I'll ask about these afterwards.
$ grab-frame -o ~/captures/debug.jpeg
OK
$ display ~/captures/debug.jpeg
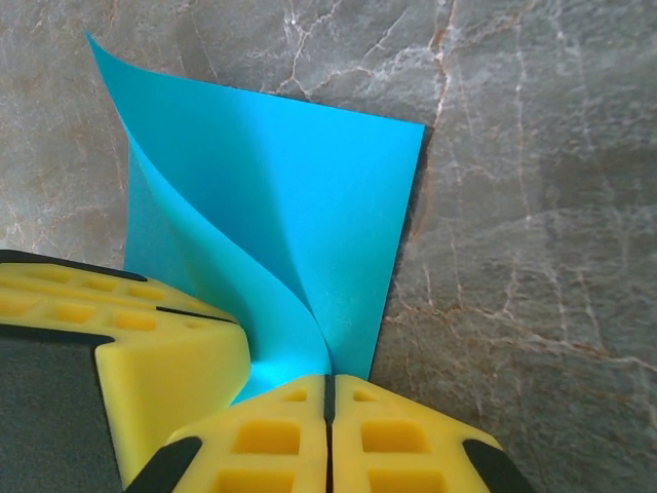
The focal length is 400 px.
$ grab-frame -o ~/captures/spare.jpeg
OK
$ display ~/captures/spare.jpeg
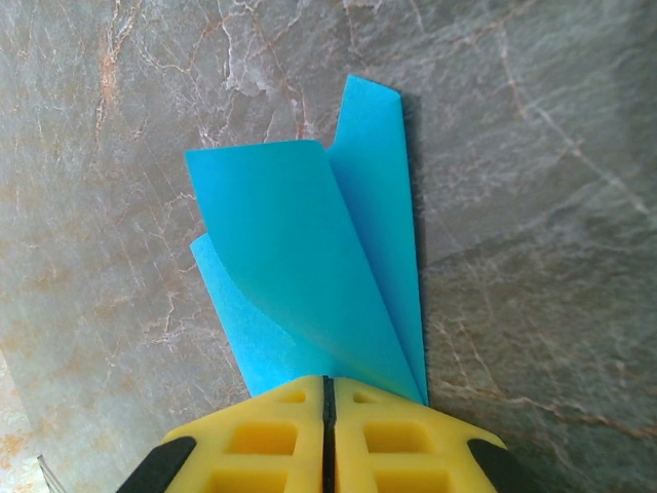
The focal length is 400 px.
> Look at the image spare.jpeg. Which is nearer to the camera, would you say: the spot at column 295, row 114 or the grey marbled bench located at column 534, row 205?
the grey marbled bench located at column 534, row 205
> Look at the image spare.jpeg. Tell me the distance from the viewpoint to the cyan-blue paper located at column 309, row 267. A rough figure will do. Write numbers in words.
seven centimetres
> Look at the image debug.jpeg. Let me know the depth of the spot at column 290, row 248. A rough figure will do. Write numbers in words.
nine centimetres
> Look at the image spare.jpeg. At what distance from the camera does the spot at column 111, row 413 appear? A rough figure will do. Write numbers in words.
twenty-four centimetres
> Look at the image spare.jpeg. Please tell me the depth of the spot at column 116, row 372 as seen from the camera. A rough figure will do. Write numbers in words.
twenty centimetres
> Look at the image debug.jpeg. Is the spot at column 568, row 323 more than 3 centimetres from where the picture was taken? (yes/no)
yes
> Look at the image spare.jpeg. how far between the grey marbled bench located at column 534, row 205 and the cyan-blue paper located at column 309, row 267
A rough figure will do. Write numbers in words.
four centimetres
